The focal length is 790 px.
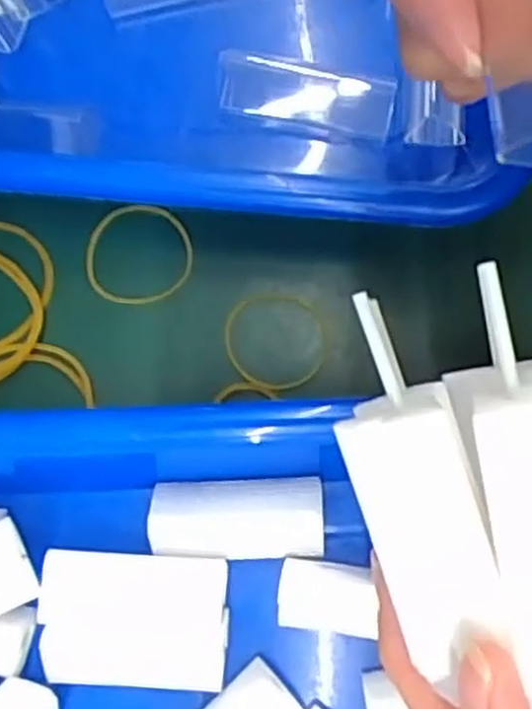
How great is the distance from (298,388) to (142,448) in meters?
0.05

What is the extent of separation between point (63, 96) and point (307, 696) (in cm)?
19.1

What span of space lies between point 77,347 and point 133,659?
0.295ft

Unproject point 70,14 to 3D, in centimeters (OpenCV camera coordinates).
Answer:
(-6.3, -11.1, 25.7)

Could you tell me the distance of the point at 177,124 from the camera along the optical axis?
243 millimetres

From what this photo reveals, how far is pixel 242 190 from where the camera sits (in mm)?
217

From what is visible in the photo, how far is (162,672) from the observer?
20.8 cm

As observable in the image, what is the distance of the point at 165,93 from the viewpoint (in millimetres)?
248

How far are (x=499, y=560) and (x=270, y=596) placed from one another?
0.10m

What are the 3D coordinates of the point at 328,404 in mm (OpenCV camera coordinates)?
(16, 13, 200)

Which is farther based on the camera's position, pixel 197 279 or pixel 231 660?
pixel 197 279

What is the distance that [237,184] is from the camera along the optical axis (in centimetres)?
21.7

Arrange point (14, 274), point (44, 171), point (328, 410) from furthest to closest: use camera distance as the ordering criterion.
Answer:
point (14, 274) → point (44, 171) → point (328, 410)

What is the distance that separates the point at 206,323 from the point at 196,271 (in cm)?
1.7

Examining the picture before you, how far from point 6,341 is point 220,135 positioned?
9.0 centimetres

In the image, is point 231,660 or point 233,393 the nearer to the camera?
point 231,660

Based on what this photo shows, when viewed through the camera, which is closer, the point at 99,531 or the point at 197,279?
the point at 99,531

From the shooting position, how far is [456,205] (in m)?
0.21

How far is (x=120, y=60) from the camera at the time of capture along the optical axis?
25.2 cm

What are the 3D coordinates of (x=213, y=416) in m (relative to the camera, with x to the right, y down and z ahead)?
(-0.013, 0.016, 0.200)

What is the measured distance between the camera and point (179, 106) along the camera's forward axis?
245 mm

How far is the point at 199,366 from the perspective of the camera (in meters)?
0.24

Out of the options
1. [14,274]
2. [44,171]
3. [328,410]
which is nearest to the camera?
[328,410]
